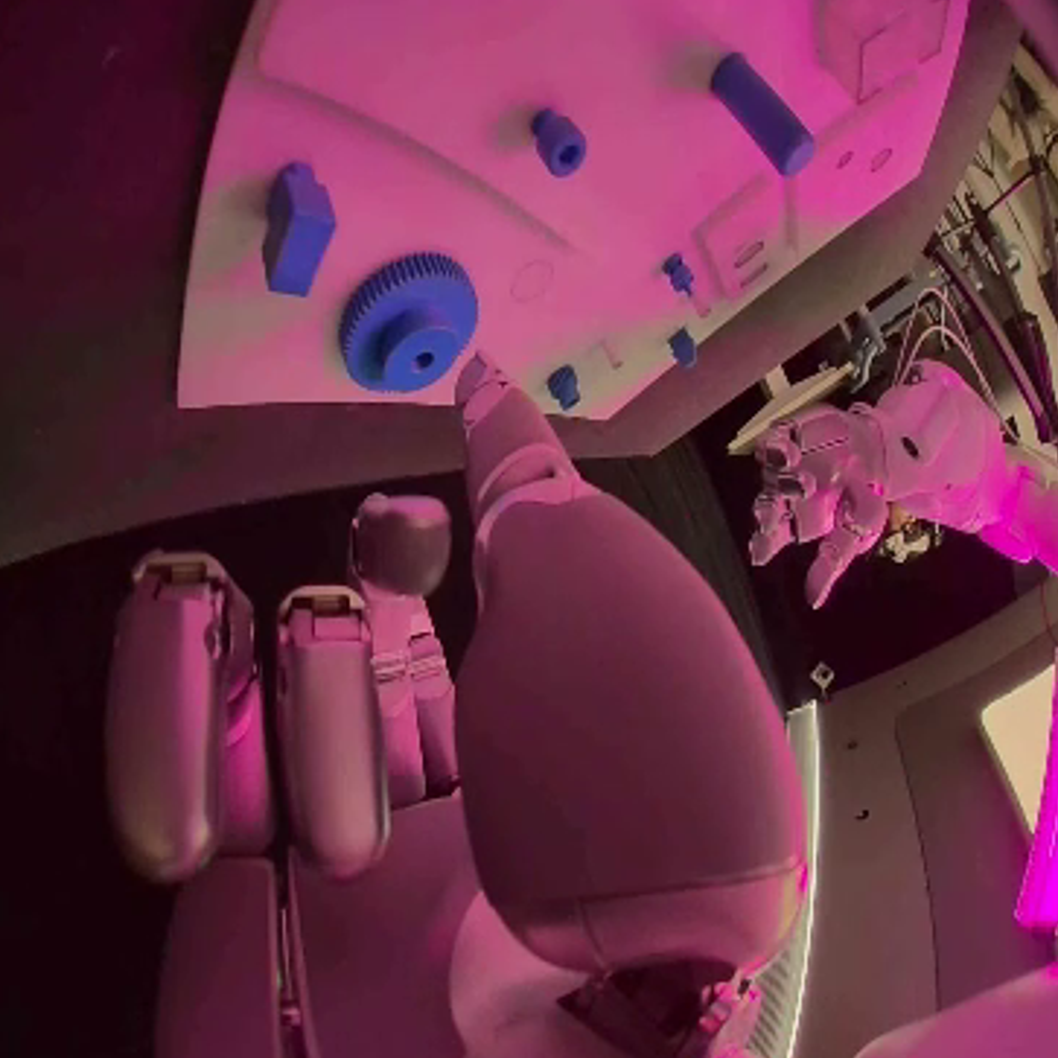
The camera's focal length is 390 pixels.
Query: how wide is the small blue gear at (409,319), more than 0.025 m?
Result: Yes
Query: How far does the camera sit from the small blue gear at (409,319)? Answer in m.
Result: Around 0.134 m
